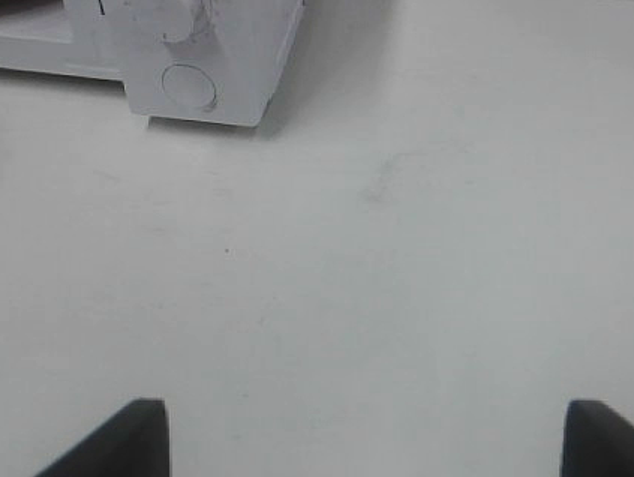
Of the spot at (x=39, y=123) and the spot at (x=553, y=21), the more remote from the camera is the spot at (x=553, y=21).
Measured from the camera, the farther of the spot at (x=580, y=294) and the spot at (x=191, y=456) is the spot at (x=580, y=294).
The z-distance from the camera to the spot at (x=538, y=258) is 46.4 cm.
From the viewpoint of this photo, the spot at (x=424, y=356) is 41.7 cm away.
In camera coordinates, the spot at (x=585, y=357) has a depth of 41.3 cm.
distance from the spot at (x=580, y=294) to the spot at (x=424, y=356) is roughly 10.7 cm
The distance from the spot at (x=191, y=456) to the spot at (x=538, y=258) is 24.0 cm.
